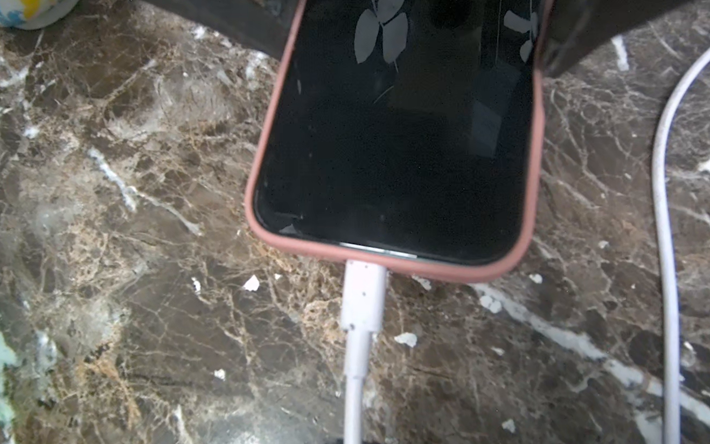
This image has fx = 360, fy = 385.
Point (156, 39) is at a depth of 8.3 in.
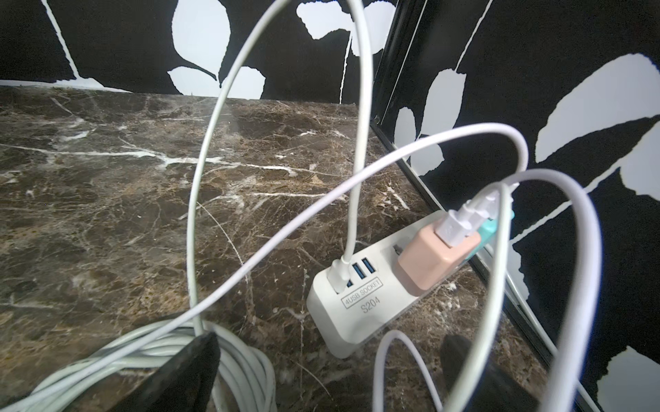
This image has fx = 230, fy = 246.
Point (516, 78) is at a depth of 10.1 in.
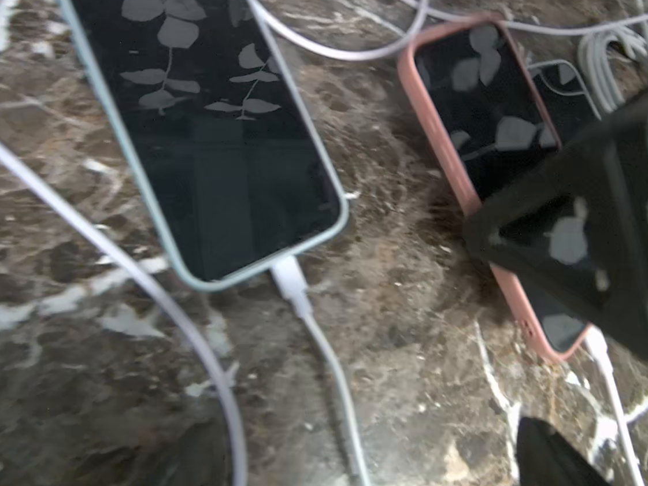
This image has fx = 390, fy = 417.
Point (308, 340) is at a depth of 6.5 in.
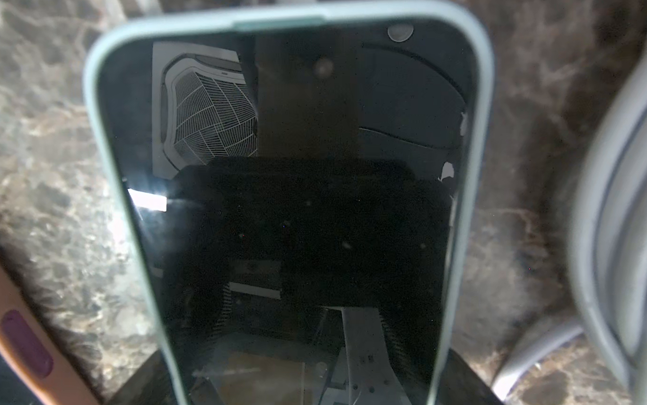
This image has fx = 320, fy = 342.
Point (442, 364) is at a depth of 3.4 in.
